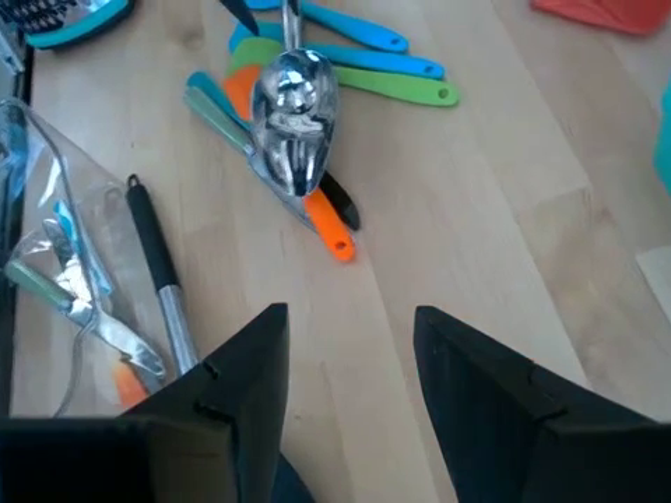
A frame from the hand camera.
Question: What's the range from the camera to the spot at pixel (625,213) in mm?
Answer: 265 mm.

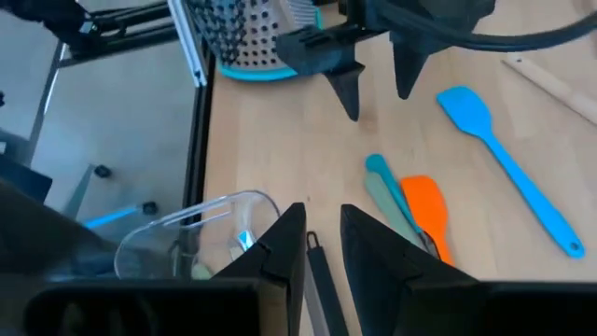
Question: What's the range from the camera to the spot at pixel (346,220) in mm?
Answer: 96 mm.

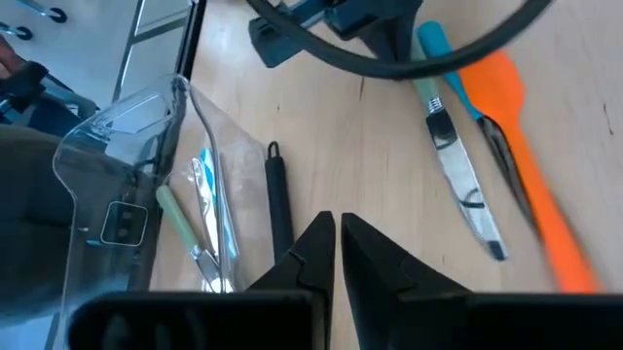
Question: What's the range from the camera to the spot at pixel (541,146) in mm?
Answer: 214 mm.

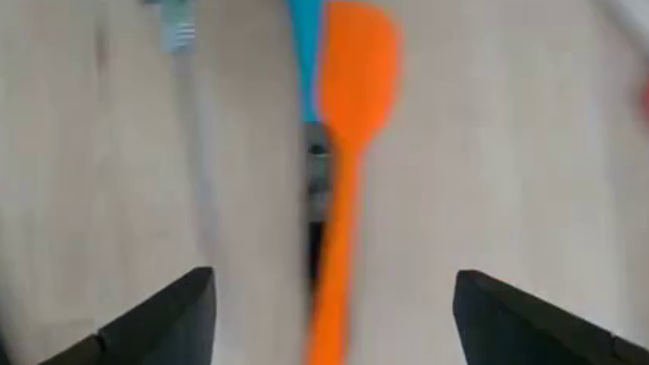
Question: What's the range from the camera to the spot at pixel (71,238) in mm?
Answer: 224 mm.

